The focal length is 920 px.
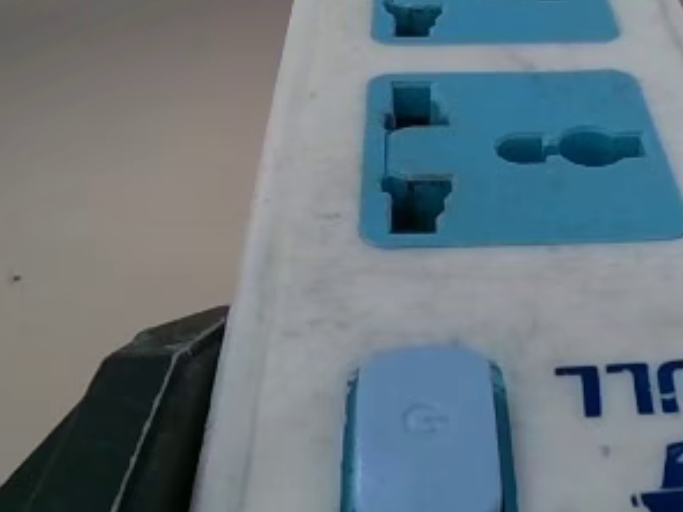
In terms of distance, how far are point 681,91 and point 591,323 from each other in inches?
1.73

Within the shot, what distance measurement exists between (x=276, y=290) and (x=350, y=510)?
0.078ft

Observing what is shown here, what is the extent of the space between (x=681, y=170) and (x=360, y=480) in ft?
0.164

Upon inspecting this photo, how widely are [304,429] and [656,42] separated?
0.073m

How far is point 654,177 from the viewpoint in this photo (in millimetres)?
90

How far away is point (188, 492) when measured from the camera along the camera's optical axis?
72 millimetres

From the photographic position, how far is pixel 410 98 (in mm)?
108

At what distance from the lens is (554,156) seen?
9.4 cm

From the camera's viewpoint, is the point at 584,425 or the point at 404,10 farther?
the point at 404,10

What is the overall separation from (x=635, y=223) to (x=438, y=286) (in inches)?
0.80

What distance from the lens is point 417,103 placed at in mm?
109

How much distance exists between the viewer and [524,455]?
0.220 feet

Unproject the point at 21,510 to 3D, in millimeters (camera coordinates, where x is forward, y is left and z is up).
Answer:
(66, 22, -18)

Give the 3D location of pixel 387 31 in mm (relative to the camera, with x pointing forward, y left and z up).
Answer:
(118, -6, 29)

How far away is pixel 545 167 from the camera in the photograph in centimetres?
9.3

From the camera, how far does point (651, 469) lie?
0.210 feet

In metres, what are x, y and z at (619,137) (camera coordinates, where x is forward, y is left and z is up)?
(0.096, -0.030, 0.013)

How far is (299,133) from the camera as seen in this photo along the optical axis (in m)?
0.102

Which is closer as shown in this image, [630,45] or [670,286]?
[670,286]

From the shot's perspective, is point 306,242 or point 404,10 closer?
point 306,242

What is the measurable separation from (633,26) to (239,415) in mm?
77
